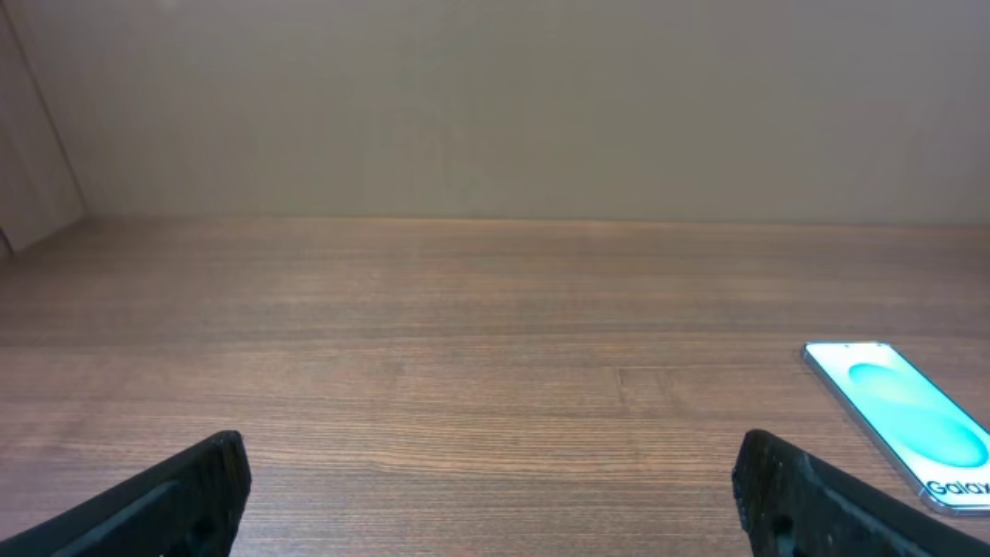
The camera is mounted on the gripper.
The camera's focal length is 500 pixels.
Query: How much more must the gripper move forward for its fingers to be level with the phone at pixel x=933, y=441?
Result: 16.4cm.
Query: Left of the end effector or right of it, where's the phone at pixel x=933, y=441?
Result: Right.
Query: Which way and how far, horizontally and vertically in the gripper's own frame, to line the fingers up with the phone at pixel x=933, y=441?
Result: 27.3cm to the right, then 15.5cm down.
